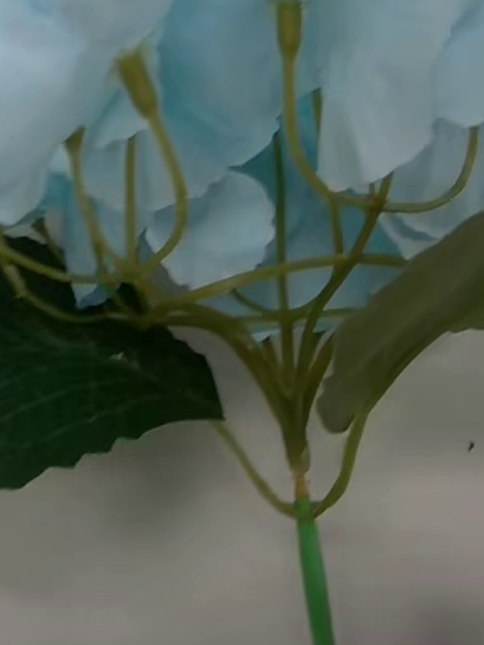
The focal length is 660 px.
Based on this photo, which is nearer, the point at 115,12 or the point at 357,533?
the point at 115,12

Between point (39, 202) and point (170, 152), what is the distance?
0.074ft

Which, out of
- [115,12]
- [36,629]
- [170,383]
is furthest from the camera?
[36,629]

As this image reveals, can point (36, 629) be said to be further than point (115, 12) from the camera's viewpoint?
Yes

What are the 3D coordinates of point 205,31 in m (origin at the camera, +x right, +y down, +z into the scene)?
(-0.005, -0.042, 0.091)

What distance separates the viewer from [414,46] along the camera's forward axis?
0.080 metres

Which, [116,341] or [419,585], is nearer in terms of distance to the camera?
[116,341]

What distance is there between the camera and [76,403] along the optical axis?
106mm

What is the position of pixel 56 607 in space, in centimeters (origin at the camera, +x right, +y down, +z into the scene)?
(-4.2, 6.4, 15.4)

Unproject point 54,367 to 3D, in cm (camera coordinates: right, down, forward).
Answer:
(-3.2, 0.8, 11.3)

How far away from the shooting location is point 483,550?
169mm

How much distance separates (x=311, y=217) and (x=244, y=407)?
0.063 m

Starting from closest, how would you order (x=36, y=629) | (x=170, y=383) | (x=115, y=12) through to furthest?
(x=115, y=12), (x=170, y=383), (x=36, y=629)

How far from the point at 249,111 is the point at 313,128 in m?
0.011

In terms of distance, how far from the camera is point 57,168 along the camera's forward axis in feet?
0.334

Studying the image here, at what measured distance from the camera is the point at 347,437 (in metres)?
0.163

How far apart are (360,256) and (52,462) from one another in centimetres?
5.8

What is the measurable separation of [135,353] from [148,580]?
0.205 ft

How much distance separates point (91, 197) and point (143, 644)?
10.6 cm

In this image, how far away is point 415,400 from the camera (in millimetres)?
168

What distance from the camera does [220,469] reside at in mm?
160

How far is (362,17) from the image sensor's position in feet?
0.274

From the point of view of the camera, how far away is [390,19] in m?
0.082
